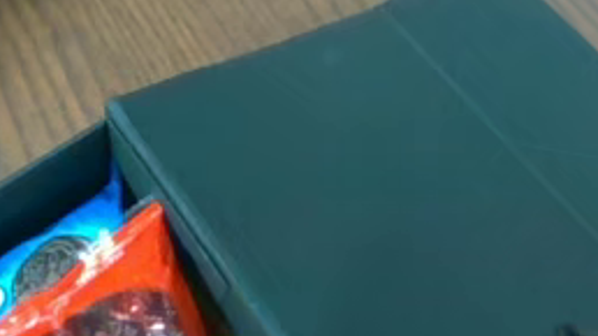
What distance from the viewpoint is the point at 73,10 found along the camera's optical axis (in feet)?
1.233

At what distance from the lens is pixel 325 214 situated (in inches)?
11.95

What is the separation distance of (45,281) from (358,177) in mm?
134

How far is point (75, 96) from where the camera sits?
360 millimetres

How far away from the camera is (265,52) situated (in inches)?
13.36

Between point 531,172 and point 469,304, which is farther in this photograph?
point 531,172

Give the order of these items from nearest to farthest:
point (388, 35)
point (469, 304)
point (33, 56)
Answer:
point (469, 304) → point (33, 56) → point (388, 35)

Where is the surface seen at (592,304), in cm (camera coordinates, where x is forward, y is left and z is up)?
(35.8, -12.4, -5.8)

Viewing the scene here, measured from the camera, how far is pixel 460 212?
0.347 metres

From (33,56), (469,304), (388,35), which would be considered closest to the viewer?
(469,304)

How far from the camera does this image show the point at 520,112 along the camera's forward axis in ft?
1.304

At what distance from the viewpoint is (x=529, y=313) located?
13.07 inches

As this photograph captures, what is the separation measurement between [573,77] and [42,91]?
0.269 meters

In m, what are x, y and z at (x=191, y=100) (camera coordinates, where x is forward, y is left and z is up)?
(0.298, 0.044, 0.027)

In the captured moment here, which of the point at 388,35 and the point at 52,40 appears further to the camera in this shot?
the point at 388,35

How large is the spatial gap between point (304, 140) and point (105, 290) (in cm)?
10.5

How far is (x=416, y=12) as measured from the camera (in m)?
0.408

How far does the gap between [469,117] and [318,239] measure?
133 millimetres

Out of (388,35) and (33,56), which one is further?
(388,35)

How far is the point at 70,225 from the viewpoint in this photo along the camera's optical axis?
0.962 feet

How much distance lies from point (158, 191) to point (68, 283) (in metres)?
0.047

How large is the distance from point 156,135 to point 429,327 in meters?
0.125

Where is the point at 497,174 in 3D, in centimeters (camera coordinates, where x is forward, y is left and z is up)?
(37.7, -9.1, -0.2)
